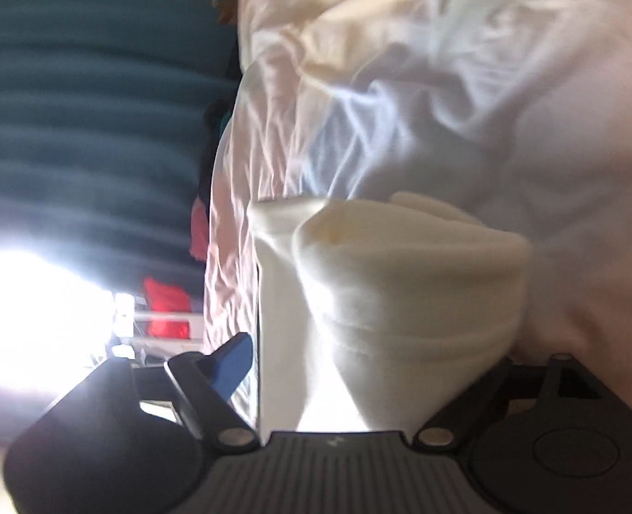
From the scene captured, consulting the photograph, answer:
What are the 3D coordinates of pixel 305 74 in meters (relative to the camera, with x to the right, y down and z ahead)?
(-0.014, -0.201, 0.341)

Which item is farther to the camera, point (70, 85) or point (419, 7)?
point (70, 85)

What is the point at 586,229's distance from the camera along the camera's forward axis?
9.5cm

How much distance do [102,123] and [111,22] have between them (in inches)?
22.58

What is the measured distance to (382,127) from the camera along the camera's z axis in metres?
0.212

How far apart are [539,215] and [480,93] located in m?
0.071

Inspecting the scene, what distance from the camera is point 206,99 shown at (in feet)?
5.124

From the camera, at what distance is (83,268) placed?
158.8 cm

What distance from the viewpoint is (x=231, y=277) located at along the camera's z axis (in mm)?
530

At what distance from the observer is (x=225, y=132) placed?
0.569 m

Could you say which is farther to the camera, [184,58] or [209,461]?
[184,58]

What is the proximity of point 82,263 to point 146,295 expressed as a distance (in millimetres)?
596

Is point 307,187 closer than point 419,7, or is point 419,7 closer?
point 419,7

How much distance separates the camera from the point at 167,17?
1.357 metres

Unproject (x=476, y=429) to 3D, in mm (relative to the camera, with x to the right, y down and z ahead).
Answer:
(33, 36, 60)

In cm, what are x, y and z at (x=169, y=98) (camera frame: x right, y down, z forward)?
(-75.0, -79.2, 149.4)

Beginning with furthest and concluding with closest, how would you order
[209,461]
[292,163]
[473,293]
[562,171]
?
[292,163] > [562,171] > [473,293] > [209,461]

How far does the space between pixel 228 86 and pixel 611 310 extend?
1.824m

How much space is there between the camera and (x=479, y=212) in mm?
142

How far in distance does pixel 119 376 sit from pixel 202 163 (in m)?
1.618

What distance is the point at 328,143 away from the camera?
0.283 metres

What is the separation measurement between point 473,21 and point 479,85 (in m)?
0.045

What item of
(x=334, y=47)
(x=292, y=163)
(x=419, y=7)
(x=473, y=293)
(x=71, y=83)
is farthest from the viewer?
(x=71, y=83)
